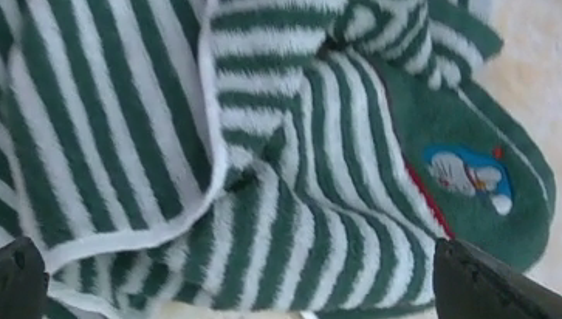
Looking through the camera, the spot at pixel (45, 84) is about 9.4 in away.
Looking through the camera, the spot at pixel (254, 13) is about 9.9 in away.
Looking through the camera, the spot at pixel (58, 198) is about 8.7 in away.
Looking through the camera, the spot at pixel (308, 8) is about 9.9 in away.
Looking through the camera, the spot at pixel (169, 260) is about 9.9 in away.
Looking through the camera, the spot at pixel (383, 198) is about 12.1 in away.
